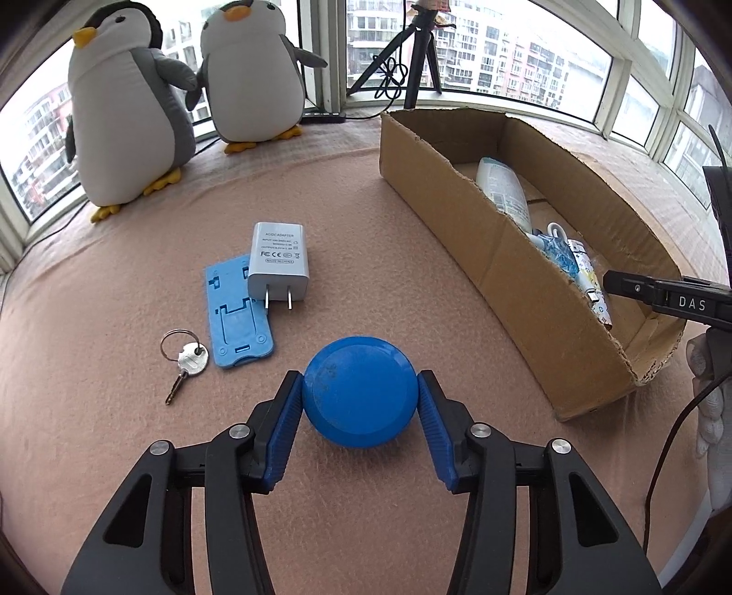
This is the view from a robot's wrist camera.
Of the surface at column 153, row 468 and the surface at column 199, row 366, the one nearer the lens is the surface at column 153, row 468.
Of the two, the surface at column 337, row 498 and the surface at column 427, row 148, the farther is the surface at column 427, row 148.
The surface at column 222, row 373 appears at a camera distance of 137 millimeters.
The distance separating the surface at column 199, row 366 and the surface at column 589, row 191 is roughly 335 millimeters.
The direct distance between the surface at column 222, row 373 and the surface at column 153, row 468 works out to 90 millimeters.
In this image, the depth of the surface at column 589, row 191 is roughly 180 millimeters.
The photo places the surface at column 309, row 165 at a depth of 254 millimeters.
